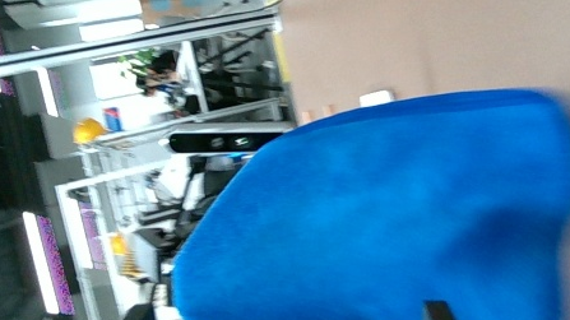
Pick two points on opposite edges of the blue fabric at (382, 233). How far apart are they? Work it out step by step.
Physical size ≈ 17.8 cm
Endpoints: (183, 248), (567, 220)
Size in the image = √((567 − 183)² + (248 − 220)²) = 385 px
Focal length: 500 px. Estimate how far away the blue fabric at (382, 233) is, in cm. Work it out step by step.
Distance = focal length × physical size / size in the image = 500 × 17.8 / 385 = 23.1 cm
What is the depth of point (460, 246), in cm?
22.3
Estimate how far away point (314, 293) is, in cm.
23.0
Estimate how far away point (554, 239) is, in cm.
21.7
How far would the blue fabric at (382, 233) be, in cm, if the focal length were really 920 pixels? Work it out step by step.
Distance = focal length × physical size / size in the image = 920 × 17.8 / 385 = 42.5 cm
